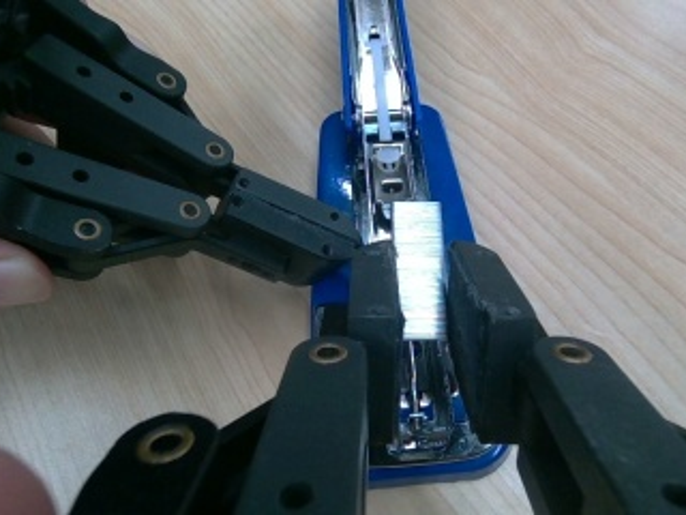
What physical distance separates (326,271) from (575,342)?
7.4 cm

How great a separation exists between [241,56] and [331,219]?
12.8 cm

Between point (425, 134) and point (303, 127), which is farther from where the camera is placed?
point (303, 127)

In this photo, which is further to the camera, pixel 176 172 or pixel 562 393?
pixel 176 172

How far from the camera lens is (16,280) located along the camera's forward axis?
0.346 feet

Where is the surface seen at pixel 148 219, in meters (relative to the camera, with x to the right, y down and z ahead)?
(-0.044, -0.009, 0.111)

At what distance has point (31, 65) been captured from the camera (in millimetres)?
116

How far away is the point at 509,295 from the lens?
2.99 inches

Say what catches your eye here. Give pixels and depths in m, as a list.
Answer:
- magazine (386, 129): 0.151 m

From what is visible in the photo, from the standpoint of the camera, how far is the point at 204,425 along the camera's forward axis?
63mm

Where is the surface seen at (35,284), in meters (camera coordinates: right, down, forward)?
(-0.067, 0.006, 0.108)

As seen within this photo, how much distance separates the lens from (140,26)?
23.7 centimetres

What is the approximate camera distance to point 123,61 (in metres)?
0.129

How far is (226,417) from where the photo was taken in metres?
0.146

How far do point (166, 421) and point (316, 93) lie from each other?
17.0 centimetres

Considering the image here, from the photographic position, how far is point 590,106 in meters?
0.184

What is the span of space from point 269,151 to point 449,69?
0.286ft

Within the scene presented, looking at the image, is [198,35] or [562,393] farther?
[198,35]
